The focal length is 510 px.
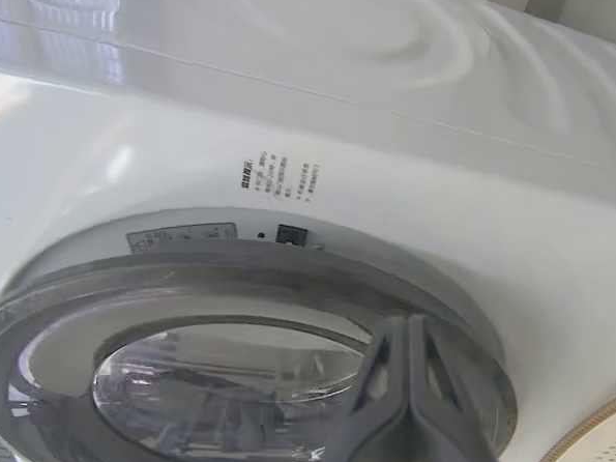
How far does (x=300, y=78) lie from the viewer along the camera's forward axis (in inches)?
14.59

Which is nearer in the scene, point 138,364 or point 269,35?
point 269,35

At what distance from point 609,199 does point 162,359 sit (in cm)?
40.1

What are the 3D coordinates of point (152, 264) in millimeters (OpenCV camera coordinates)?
(-93, 21, 330)

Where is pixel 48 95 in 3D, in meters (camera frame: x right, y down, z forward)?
(-0.138, -0.072, 0.300)

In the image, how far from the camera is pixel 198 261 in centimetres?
32.4

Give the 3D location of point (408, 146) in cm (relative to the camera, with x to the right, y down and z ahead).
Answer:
(6.5, -5.5, 33.3)

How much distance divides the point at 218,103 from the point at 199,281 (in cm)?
10.9

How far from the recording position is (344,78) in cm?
38.6

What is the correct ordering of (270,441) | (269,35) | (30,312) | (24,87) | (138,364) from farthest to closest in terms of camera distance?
1. (270,441)
2. (138,364)
3. (269,35)
4. (30,312)
5. (24,87)

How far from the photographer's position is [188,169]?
322mm

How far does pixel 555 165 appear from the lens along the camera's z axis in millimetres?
357

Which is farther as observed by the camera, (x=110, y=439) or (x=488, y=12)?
(x=488, y=12)

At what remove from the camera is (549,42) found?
58.8 cm

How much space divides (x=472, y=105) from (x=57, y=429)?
45.8 cm

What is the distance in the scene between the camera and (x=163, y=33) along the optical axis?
1.227 ft

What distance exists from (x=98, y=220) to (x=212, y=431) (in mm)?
314

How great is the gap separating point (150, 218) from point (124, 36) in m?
0.121

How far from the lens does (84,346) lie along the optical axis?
0.422 metres

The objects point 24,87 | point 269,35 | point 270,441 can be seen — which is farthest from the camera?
point 270,441

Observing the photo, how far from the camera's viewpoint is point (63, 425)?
19.32 inches

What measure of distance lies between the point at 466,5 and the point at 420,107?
1.067ft

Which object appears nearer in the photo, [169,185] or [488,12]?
[169,185]
